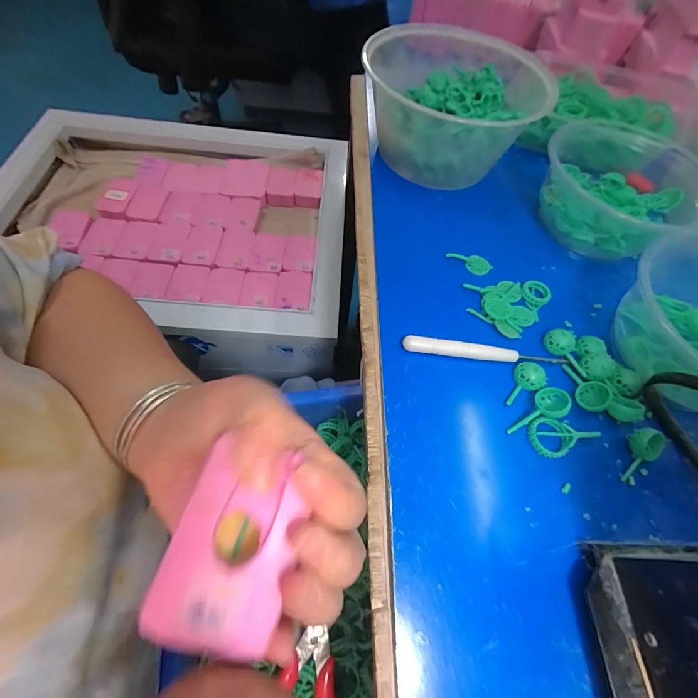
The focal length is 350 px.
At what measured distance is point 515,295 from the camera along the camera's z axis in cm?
28.0

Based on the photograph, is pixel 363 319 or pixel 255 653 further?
pixel 363 319

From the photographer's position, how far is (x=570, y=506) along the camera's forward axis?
0.687ft

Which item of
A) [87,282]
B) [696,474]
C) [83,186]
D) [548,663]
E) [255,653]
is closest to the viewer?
[255,653]

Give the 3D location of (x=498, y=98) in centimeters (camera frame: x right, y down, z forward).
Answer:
(14.4, -24.0, 33.7)

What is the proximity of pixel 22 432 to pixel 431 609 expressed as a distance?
21.2 centimetres

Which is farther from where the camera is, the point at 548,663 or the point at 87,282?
the point at 87,282

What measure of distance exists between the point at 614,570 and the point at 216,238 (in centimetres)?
53.6

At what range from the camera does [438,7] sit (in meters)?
0.455

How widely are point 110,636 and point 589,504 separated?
270 millimetres

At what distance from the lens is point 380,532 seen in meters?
0.197

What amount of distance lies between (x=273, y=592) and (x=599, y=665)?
0.563 feet

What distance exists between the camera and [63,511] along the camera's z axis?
160 millimetres

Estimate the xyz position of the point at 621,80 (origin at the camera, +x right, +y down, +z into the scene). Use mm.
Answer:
(322, -317, 414)

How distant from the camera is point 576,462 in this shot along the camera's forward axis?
0.727 feet

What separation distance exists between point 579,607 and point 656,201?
0.325m

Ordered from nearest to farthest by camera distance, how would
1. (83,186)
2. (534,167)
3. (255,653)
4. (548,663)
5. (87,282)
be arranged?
1. (255,653)
2. (548,663)
3. (87,282)
4. (534,167)
5. (83,186)

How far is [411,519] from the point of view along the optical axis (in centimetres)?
19.8

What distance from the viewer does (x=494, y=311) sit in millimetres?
265

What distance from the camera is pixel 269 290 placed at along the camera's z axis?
0.477m

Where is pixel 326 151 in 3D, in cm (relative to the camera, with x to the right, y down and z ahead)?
(-4.0, -34.0, 60.4)

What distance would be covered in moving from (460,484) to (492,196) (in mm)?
286
